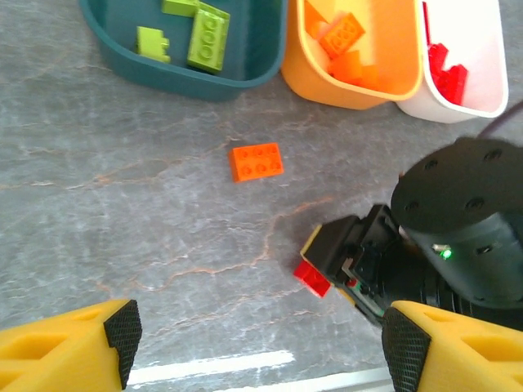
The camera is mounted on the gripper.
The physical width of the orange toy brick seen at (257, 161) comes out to 3.1 centimeters.
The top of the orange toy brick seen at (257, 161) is 2.2 centimeters above the tabletop.
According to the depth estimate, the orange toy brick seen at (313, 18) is 35.8 centimeters from the camera.
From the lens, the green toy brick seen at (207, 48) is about 31.1 centimeters away.
